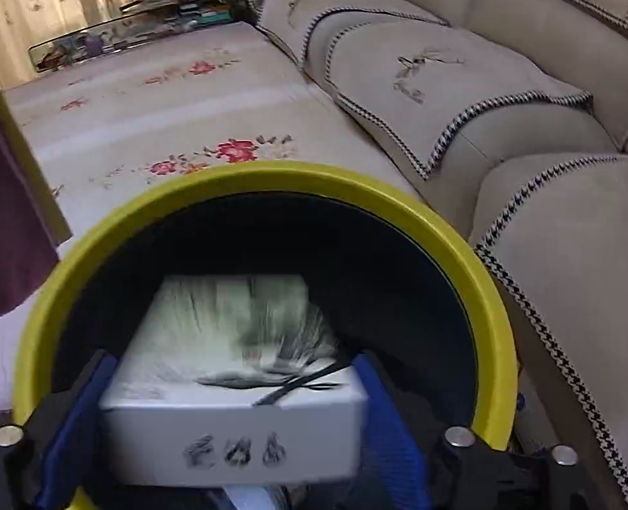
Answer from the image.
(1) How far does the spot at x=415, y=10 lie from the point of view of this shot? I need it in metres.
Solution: 1.301 metres
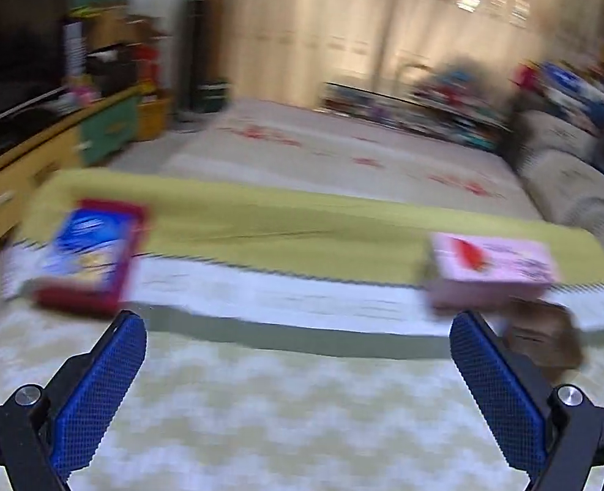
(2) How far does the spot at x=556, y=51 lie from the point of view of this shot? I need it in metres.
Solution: 2.072 metres
